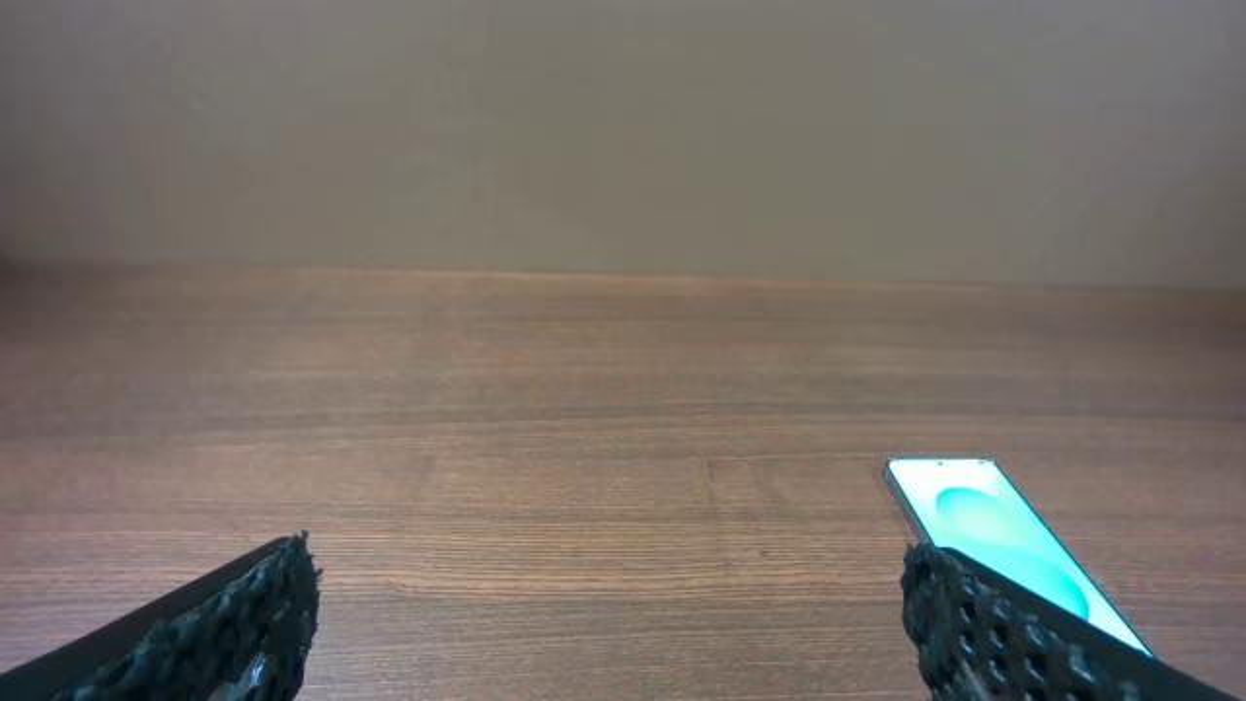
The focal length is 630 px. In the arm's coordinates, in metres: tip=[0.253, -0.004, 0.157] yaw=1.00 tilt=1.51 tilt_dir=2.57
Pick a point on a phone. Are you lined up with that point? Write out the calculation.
Phone: pixel (970, 515)
Where the gripper would land if it went straight down: below the image
Error right in the image ≈ 0.198 m
Error up in the image ≈ 0.191 m
Image right, in the arm's axes = (cos(yaw), sin(yaw)) = (cos(1.00), sin(1.00)) = (0.540, 0.841)
Image up, in the arm's axes = (-sin(yaw), cos(yaw)) = (-0.841, 0.540)
Move = error right × image right + error up × image up = 0.198 × (0.540, 0.841) + 0.191 × (-0.841, 0.540) = (-0.054, 0.270) m
Target = tip + move = (0.253, -0.004) + (-0.054, 0.270) = (0.199, 0.266) m
Length of the move = √((-0.054)² + 0.270²) = 0.275 m
Lined up (within 0.02 m)? 0.275 ≥ 0.02, so no
